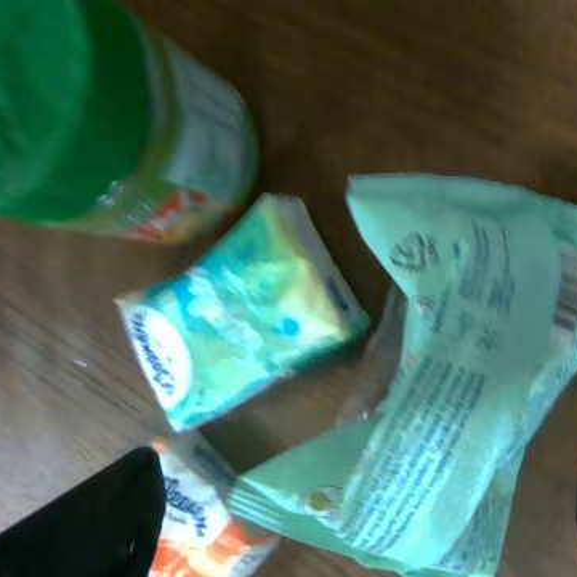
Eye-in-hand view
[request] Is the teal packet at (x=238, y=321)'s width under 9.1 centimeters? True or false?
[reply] True
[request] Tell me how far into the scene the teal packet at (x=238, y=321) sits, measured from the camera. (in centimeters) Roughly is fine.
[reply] Estimated at 16 centimeters.
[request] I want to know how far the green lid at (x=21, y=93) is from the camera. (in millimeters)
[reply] Maybe 123 millimeters.
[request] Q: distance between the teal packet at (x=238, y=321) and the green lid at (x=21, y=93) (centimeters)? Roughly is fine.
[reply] Around 8 centimeters.
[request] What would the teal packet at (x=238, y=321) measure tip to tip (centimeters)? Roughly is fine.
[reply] 7 centimeters, roughly.
